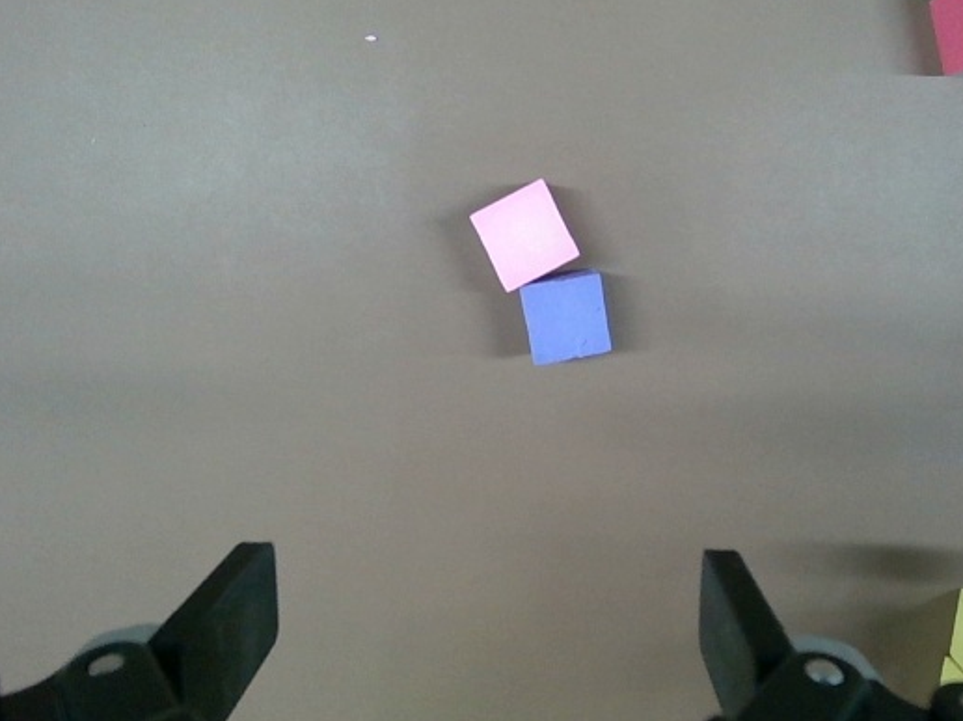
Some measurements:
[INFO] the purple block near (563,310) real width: 0.057 m
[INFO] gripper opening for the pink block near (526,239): 0.059 m
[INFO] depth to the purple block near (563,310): 0.529 m
